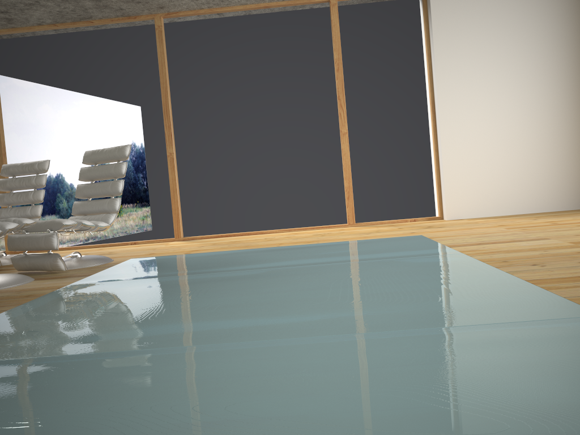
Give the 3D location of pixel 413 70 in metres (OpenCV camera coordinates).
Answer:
(1.31, -1.40, 5.32)

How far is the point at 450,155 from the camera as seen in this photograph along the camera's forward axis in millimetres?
5189

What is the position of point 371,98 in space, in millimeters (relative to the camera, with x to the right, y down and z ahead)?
(871, -1103, 5345)

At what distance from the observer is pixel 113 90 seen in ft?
17.8

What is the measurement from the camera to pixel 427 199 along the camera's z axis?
5362mm

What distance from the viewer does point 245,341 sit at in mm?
1628

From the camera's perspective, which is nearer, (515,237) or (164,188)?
(515,237)

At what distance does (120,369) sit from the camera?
147 cm

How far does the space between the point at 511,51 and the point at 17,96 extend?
5.27m

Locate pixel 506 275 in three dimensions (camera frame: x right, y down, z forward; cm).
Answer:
(99, 33, 229)

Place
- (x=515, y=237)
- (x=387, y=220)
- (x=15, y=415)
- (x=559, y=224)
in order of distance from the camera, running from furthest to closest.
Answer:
(x=387, y=220) → (x=559, y=224) → (x=515, y=237) → (x=15, y=415)

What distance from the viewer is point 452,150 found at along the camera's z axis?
5187 millimetres

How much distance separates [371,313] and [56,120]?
15.7 ft

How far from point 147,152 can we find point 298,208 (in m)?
1.75

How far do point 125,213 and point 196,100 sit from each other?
1.46 meters

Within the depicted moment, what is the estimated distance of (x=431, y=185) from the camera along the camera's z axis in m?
5.35

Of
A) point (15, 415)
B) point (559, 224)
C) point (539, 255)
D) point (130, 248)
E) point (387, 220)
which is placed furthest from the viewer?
point (387, 220)

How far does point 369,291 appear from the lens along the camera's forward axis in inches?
86.9

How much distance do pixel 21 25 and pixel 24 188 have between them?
5.87ft

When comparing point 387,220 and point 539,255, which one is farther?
point 387,220

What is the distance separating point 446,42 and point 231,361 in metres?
4.61

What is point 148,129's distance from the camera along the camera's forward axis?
17.8 ft

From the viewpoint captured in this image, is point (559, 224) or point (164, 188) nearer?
point (559, 224)
